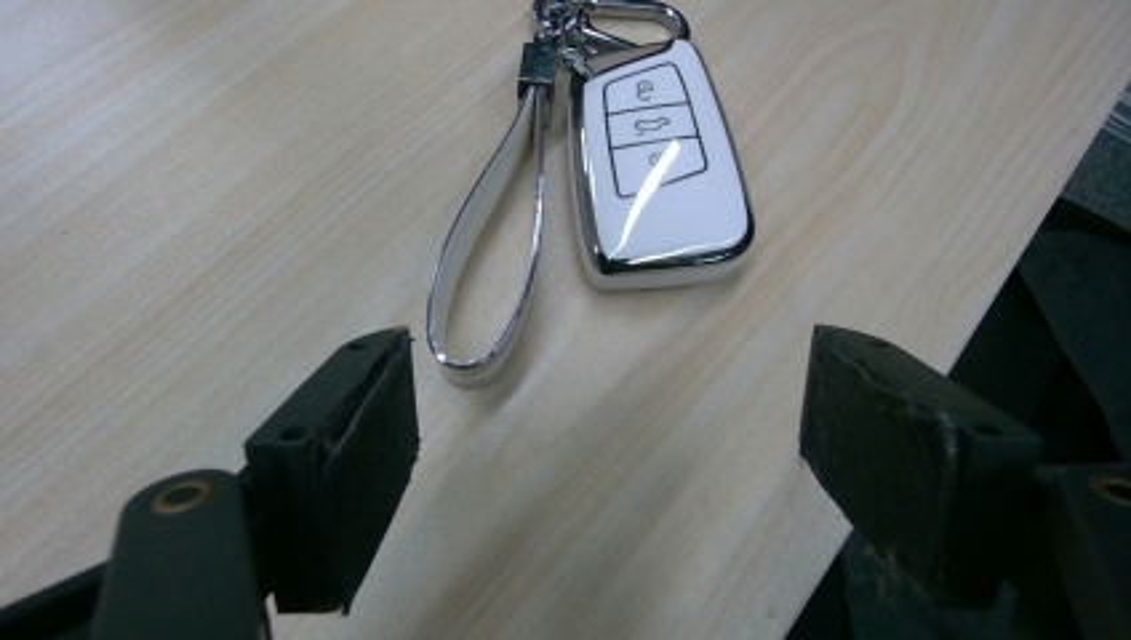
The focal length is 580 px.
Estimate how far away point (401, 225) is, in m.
0.14
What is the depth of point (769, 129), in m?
0.16
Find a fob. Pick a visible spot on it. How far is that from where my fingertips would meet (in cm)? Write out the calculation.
Where the fingertips would meet: pixel (615, 358), depth ≈ 11.4 cm
Fob: pixel (665, 220), depth ≈ 13.3 cm
Forward = object depth − fingertip depth = 13.3 − 11.4 = 1.9 cm
Right of the fingertips ≈ 1.3 cm
Down from the fingertips ≈ -3.0 cm
Distance = √(forward² + right² + down²) = √(1.9² + 1.3² + (-3.0)²) = 3.8 cm
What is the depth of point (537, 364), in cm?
13.4
